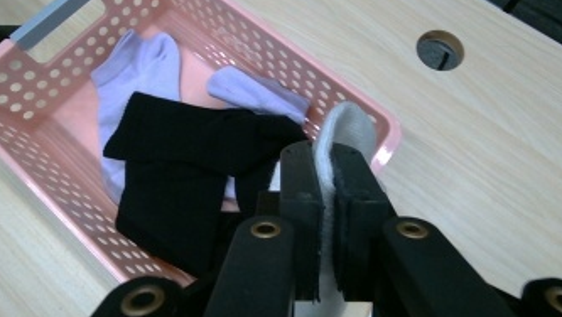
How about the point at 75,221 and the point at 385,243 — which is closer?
the point at 385,243

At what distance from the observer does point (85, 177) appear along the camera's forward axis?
346mm

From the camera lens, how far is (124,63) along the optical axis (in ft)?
1.20

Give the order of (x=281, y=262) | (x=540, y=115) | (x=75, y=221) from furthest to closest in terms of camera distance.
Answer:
(x=540, y=115) → (x=75, y=221) → (x=281, y=262)

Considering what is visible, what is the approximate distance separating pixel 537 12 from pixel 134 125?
1.38 meters

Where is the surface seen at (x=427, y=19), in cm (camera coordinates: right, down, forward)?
(15.8, -15.0, 38.7)

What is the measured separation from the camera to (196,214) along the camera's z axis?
30.9 centimetres

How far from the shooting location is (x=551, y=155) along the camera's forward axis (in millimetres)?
340

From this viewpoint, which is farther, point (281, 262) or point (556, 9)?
point (556, 9)

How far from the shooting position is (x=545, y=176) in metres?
0.33

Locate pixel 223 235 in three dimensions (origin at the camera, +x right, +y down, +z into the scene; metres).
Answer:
(-0.049, 0.065, 0.315)

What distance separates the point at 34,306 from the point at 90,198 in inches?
3.99

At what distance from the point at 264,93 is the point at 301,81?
3.9cm

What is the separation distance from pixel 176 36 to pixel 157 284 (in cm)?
37.1

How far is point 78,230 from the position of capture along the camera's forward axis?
25.2cm

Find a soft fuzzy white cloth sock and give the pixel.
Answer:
(338, 137)

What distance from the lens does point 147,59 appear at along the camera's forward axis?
373 mm

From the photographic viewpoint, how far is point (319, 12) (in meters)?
0.39
